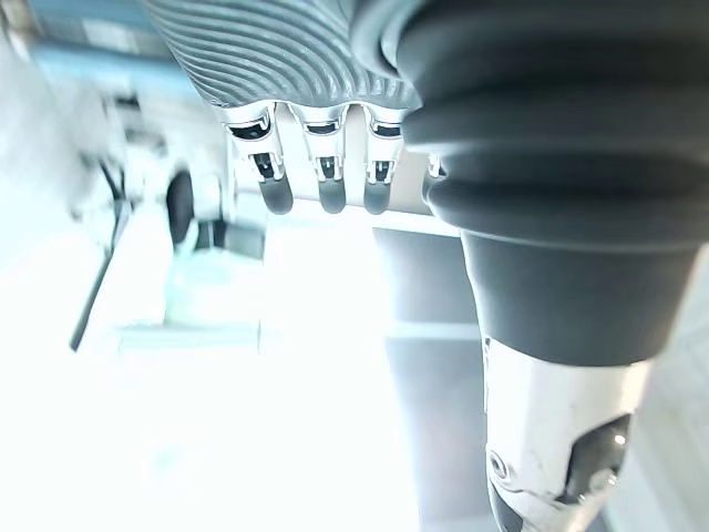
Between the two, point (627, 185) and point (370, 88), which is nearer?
point (627, 185)

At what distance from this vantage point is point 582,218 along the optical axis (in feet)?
0.210

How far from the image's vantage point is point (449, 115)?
6.9 centimetres

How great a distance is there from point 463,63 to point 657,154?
0.125ft

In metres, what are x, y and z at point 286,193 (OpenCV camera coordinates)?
(-0.043, -0.046, 0.187)

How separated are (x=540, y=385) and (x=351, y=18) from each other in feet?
0.323

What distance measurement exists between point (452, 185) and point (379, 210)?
0.303 ft

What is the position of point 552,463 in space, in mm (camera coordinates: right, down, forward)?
(52, 52, 92)

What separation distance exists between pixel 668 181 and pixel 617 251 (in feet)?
0.048

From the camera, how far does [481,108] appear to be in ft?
0.211

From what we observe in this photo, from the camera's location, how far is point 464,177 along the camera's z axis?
0.075 m

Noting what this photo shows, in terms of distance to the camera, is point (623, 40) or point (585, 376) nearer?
point (623, 40)

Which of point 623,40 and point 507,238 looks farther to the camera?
point 507,238

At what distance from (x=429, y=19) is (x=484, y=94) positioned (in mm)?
17

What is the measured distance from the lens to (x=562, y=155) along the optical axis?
63 millimetres

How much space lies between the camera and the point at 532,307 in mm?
81

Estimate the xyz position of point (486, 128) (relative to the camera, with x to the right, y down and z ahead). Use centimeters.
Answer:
(2.4, -2.9, 6.5)

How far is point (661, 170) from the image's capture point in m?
0.060

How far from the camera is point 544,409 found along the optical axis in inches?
3.49

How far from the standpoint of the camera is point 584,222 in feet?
0.211
